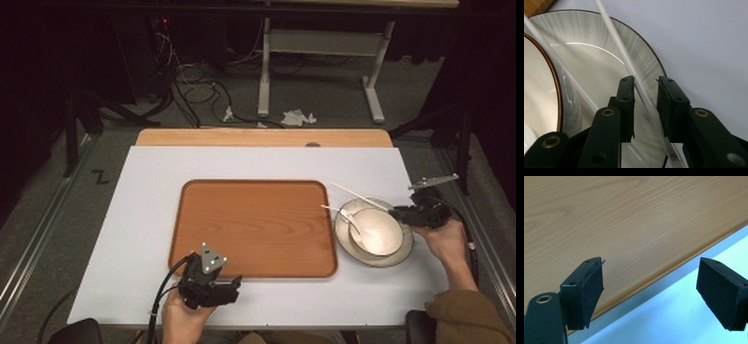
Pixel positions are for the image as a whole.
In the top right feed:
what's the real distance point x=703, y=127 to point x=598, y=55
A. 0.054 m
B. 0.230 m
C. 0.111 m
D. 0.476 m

C

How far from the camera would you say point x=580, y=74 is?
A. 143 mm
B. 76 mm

A

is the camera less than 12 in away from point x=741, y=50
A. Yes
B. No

A

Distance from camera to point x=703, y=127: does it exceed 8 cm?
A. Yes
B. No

B

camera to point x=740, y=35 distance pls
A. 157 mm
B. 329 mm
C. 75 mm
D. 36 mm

A

